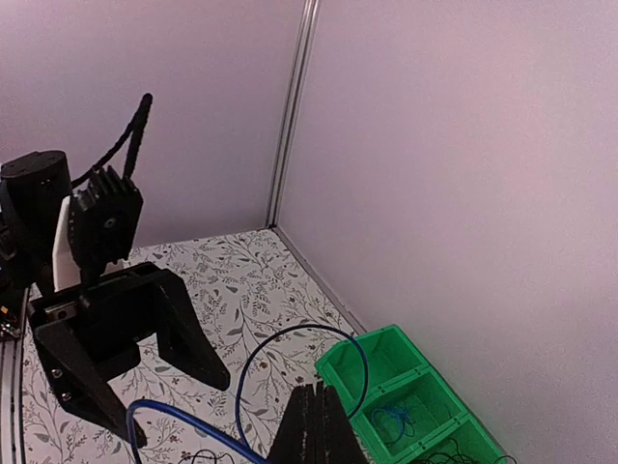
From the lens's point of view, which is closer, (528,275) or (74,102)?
(528,275)

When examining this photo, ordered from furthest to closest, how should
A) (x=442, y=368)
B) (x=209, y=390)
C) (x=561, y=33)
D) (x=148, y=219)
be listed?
(x=148, y=219) > (x=442, y=368) > (x=209, y=390) > (x=561, y=33)

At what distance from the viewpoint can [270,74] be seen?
0.802 m

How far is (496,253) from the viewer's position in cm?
44.8

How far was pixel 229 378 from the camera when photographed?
176mm

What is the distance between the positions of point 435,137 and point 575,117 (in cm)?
24.7

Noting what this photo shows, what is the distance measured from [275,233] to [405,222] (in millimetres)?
504

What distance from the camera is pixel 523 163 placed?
1.284 feet

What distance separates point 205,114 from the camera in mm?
773

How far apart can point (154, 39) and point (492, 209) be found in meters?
0.758

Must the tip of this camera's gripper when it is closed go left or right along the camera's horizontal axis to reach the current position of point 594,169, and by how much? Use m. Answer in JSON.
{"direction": "right", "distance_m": 0.356}

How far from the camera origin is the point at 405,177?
59.3 centimetres

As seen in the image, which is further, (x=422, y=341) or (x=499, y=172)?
(x=422, y=341)

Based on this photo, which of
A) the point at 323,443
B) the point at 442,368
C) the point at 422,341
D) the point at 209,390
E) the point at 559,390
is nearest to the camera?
the point at 323,443

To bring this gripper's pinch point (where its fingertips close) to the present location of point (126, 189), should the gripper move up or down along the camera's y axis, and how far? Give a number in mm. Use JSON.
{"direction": "up", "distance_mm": 72}

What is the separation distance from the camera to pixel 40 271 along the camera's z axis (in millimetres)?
197

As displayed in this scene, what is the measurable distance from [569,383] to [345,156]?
62.6cm

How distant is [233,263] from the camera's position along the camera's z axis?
2.735 ft

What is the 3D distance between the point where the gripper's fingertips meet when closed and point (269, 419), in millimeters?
492

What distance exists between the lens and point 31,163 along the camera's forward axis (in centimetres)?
18.0

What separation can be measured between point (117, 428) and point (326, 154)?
735 millimetres

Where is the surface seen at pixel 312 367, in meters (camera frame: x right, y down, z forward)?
(0.004, 0.271, 0.610)

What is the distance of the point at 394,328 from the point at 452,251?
210mm

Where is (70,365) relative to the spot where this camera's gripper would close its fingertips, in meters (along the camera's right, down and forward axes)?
(-0.122, 0.016, 0.032)

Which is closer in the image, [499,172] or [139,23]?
[499,172]

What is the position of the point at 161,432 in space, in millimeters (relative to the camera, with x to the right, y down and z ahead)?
(-241, 327, 426)

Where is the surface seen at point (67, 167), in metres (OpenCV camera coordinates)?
(-0.181, -0.046, 0.196)
